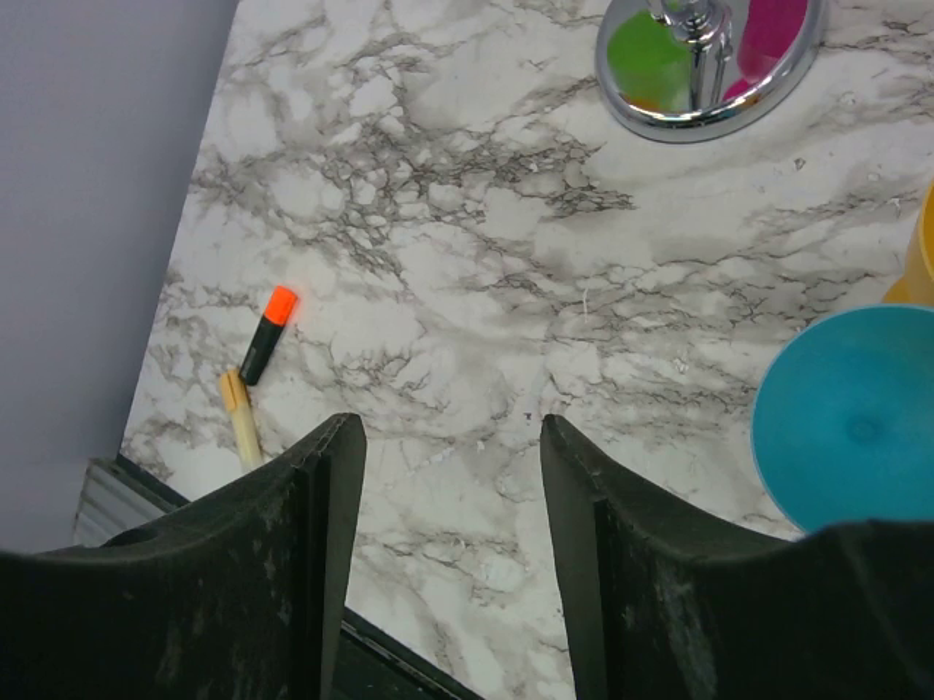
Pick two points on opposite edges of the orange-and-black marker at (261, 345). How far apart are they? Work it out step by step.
Real size: about 10.8 cm
Edge pixels: (243, 383), (288, 289)
Apparent size = sqrt((288 - 243)^2 + (383 - 289)^2) = 104 px
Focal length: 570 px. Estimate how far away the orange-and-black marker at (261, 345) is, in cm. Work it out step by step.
Depth = focal length * real size / apparent size = 570 * 10.8 / 104 = 59.2 cm
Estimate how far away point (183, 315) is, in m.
0.668
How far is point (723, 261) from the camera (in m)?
0.372
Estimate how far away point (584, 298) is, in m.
0.418
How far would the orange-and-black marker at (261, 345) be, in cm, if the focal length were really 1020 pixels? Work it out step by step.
Depth = focal length * real size / apparent size = 1020 * 10.8 / 104 = 105.9 cm
